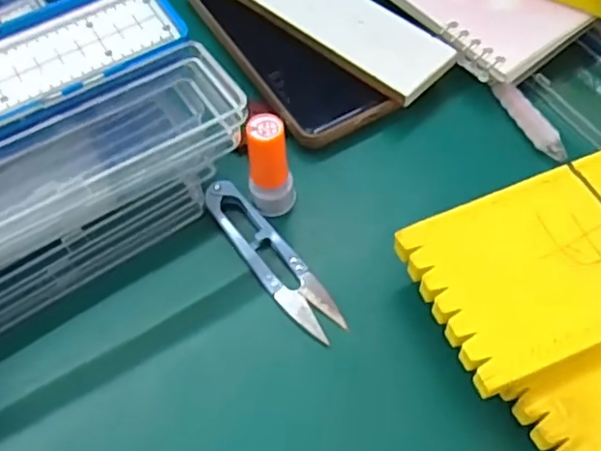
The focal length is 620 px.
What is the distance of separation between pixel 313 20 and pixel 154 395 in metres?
0.234

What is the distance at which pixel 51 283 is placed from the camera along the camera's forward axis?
0.293 metres

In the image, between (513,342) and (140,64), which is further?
(140,64)

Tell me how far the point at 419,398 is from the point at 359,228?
9.8 cm

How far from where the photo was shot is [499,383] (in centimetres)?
24.2

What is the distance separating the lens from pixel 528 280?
0.871 ft

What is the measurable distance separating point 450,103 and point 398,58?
1.61 inches

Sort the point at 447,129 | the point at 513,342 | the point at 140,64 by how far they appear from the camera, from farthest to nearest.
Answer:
the point at 447,129 > the point at 140,64 > the point at 513,342

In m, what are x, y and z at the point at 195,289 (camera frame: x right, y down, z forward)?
(-0.052, 0.032, 0.307)

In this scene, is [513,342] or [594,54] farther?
[594,54]

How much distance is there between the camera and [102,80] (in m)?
0.274

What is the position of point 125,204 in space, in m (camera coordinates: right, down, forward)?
(-0.084, -0.010, 0.298)

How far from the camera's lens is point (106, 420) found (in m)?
0.288

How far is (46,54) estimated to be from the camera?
285 millimetres

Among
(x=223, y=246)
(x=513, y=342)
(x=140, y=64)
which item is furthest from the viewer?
(x=223, y=246)

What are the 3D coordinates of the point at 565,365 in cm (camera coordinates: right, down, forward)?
(10.9, 5.7, 25.6)

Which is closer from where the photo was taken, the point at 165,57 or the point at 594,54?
the point at 165,57

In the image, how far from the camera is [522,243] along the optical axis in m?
0.275

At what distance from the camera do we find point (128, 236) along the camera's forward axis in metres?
0.306

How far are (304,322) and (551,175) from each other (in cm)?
13.7

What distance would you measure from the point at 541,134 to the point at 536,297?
0.119 m

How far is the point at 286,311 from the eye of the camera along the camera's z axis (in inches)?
11.74

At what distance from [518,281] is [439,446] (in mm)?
79
